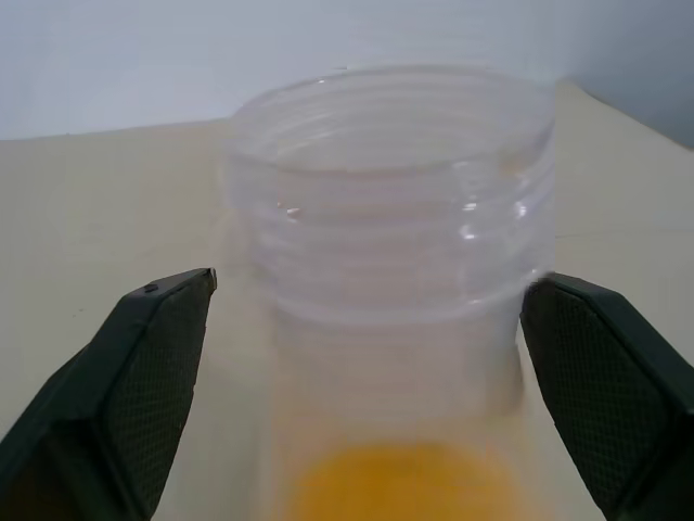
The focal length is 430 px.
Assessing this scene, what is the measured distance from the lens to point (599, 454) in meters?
0.07

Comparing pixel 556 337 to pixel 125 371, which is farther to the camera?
pixel 556 337

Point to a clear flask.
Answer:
(390, 272)

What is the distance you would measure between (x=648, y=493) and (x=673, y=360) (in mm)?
20

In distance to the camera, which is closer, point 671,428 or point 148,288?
point 671,428

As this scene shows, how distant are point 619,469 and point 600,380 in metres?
0.01

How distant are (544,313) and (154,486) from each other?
7.9 cm

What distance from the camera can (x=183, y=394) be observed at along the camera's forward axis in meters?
0.08

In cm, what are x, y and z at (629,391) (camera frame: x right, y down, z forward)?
(4.3, 2.0, 6.3)

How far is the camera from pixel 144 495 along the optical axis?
0.216 ft

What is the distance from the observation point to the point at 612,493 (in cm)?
6.7

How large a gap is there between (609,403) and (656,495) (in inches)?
0.51

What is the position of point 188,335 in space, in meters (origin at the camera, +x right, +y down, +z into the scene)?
(-0.030, 0.015, 0.085)

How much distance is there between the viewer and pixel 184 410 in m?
0.08

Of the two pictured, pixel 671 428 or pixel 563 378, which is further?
pixel 563 378

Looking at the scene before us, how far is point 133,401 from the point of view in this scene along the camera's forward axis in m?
0.06

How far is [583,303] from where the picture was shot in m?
0.07

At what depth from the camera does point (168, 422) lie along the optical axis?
0.07 meters
